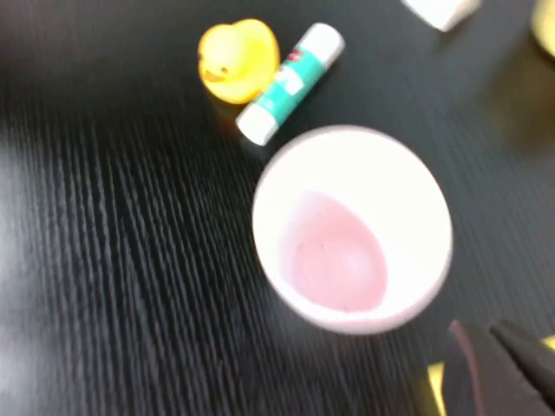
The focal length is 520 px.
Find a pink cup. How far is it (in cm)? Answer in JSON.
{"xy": [351, 220], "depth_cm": 32.1}
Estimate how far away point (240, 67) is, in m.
0.324
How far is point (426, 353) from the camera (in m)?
0.291
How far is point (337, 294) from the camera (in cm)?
30.2
